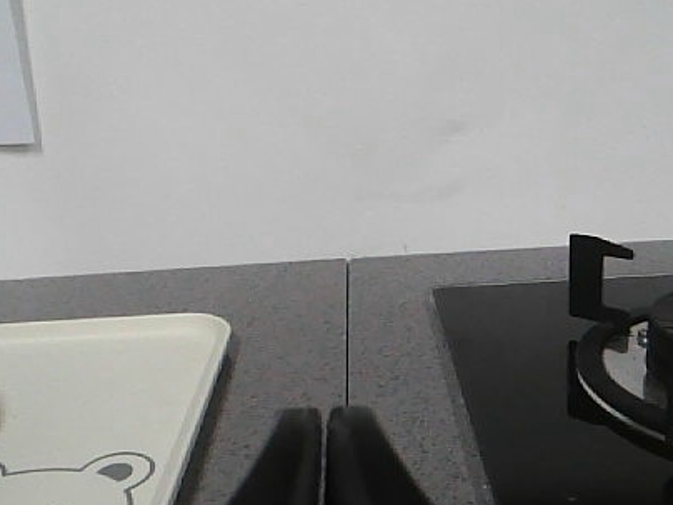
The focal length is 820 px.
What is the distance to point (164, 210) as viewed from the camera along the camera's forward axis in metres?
0.677

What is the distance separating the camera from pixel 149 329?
1.765 ft

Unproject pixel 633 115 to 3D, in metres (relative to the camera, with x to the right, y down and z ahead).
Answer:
(0.233, -0.107, 0.651)

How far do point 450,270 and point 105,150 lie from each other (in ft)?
0.959

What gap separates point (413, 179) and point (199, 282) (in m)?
0.192

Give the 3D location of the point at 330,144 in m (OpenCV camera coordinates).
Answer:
(-0.004, -0.087, 0.659)

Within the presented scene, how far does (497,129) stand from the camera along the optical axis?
0.655 meters

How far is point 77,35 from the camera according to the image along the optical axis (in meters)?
0.639

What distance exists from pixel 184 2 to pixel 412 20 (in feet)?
0.573

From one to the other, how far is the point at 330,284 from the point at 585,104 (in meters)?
0.244

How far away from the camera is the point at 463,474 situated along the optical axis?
36.3cm

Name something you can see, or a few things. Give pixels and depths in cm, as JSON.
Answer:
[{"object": "tray", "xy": [109, 389], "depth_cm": 46.4}]

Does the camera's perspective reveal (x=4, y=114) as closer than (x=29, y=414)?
No

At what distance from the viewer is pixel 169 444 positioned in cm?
40.0

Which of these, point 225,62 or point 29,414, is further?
point 225,62

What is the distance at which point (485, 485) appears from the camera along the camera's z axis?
35.3 cm

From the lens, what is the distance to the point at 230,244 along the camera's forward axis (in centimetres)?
68.4

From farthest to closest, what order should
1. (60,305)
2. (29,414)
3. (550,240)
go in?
(550,240) > (60,305) > (29,414)
